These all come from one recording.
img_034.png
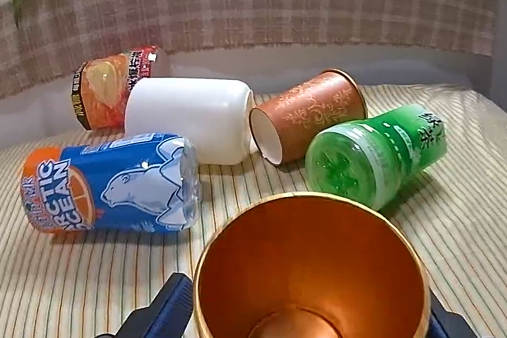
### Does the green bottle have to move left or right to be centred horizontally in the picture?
Left

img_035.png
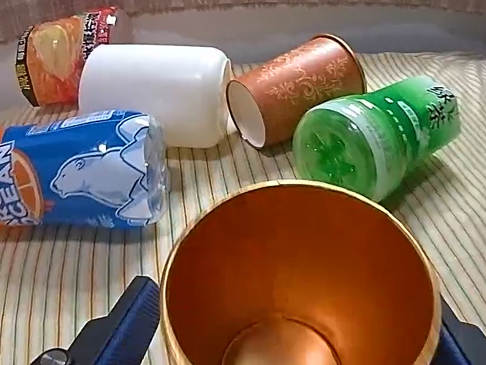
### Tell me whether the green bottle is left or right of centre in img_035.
Right

